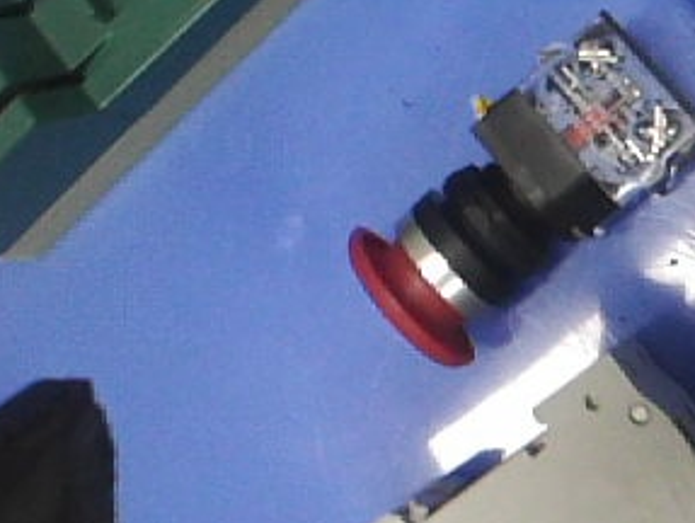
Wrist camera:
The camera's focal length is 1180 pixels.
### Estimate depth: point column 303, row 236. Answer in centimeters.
29.4 cm

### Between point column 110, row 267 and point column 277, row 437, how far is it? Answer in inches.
2.4 in

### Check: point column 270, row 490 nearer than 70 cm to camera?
yes

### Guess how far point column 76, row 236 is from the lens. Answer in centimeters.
31.8 cm

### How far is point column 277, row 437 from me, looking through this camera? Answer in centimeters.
29.8 cm

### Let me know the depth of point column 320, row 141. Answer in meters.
0.291 m

